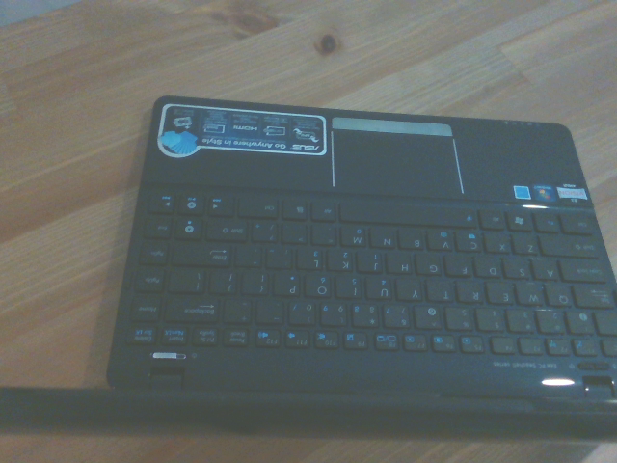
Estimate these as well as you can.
[INFO] the spot at pixel (x=264, y=134) depth (from camera): 37.5 centimetres
[INFO] nearer of the spot at pixel (x=504, y=37) and the spot at pixel (x=293, y=181): the spot at pixel (x=293, y=181)
[INFO] the spot at pixel (x=192, y=304) depth (from camera): 31.8 centimetres
[INFO] distance from the spot at pixel (x=264, y=134) to the spot at pixel (x=504, y=37): 22.8 centimetres
[INFO] the spot at pixel (x=24, y=239) camera depth: 34.9 centimetres
[INFO] range delta the spot at pixel (x=518, y=78) minus the spot at pixel (x=152, y=276): 12.8 centimetres
